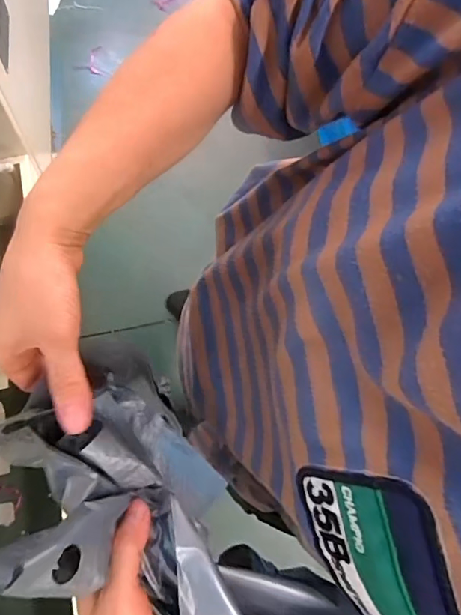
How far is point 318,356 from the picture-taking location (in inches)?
10.70

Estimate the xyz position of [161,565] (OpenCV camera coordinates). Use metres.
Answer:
(-0.051, 0.155, 0.322)

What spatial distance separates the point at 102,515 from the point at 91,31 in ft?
5.18

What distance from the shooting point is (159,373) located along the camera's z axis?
1.26 m

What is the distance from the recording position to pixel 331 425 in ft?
0.88

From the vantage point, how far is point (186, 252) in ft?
4.14

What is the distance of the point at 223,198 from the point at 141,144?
0.98 metres

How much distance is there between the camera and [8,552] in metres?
0.30

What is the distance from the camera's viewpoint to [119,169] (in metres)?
0.27

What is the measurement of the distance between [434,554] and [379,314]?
0.10 m

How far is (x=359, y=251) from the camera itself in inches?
9.36

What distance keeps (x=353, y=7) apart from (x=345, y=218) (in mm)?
107

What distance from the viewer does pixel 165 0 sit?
1.46 m

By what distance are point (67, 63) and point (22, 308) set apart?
140.9 centimetres

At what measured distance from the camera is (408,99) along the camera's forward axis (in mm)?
244

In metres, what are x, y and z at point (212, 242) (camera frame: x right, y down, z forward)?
(-0.067, -0.198, 1.267)

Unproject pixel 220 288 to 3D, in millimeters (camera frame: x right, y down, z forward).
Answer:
(-14, -21, 366)
